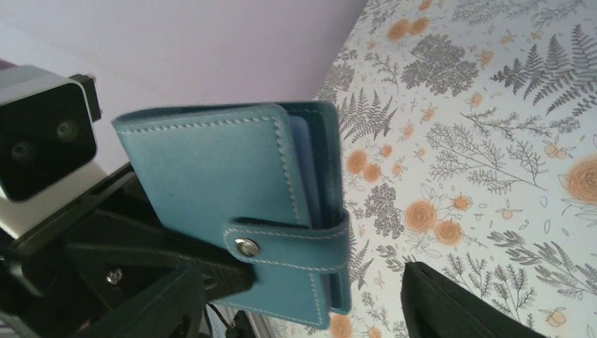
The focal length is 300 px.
Find the real distance, not the image one, between the spot at (319, 274) and the spot at (566, 58).
[A] 727mm
[B] 377mm
B
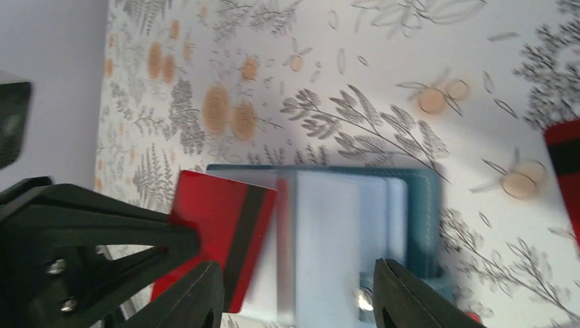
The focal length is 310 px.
Find the real distance, not the image one, between the spot at (488, 42) and the spot at (492, 181).
[A] 30mm
[B] 17mm
[C] 9mm
[D] 54mm
D
